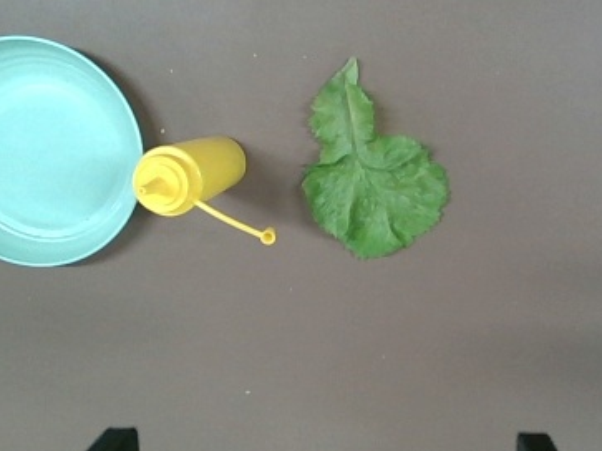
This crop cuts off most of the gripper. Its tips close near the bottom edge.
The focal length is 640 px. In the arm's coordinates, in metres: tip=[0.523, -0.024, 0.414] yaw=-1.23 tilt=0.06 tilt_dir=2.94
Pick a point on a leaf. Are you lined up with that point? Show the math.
Leaf: at (377, 193)
Going straight down, the gripper lands at: (372, 205)
Error right in the image ≈ 0.004 m
Error up in the image ≈ 0.011 m
Image right, in the arm's axes = (cos(yaw), sin(yaw)) = (cos(-1.23), sin(-1.23)) = (0.334, -0.942)
Image up, in the arm's axes = (-sin(yaw), cos(yaw)) = (0.942, 0.334)
Move = error right · image right + error up · image up = 0.004 · (0.334, -0.942) + 0.011 · (0.942, 0.334) = (0.012, 0.000) m
Target = tip + move = (0.523, -0.024) + (0.012, 0.000) = (0.535, -0.024) m
Length of the move = √(0.012² + 0.000²) = 0.012 m
Lined up (within 0.02 m)? 0.012 < 0.02, so yes
